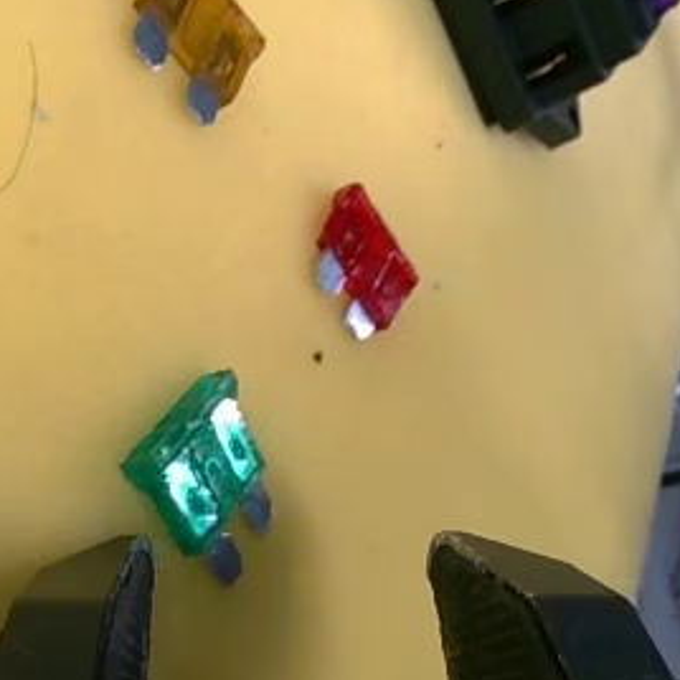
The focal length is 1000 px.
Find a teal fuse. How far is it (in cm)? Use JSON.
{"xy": [194, 463], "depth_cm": 10.8}
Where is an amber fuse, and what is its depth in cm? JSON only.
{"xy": [199, 24], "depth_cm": 12.4}
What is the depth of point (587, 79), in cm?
19.9
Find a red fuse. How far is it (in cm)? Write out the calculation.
Position in the image: (364, 262)
Edges: (328, 215), (393, 318)
Size in the image = sqrt((393 - 328)^2 + (318 - 215)^2) = 122 px
True size ≈ 1.8 cm
Distance = focal length * true size / size in the image = 1000 * 1.8 / 122 = 14.8 cm
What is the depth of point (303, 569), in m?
0.124
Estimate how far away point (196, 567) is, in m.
0.110
